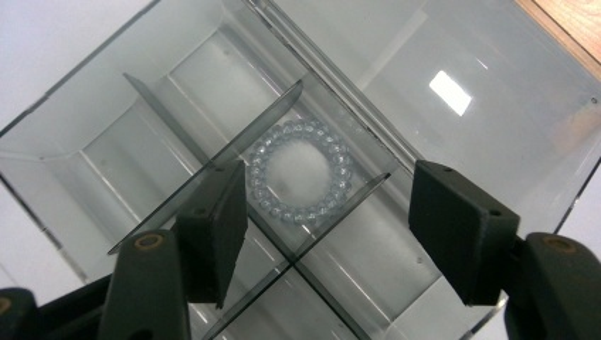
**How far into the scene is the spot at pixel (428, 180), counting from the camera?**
8.9 centimeters

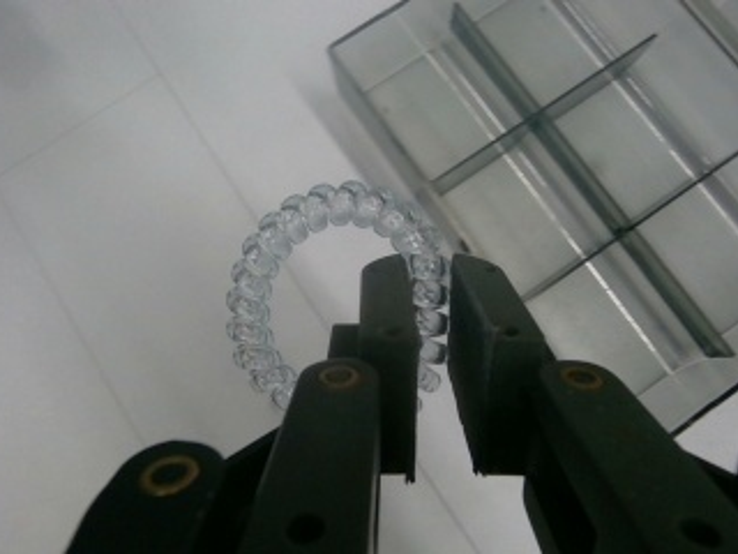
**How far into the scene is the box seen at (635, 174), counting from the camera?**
21.8 centimeters

